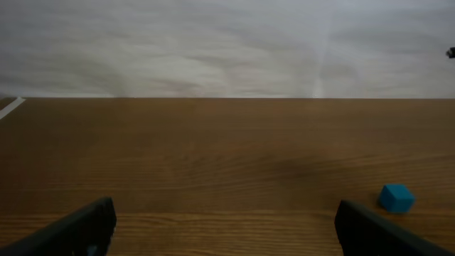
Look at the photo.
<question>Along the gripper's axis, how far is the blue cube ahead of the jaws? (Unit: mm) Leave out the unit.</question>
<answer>168</answer>
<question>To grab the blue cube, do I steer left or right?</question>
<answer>right</answer>
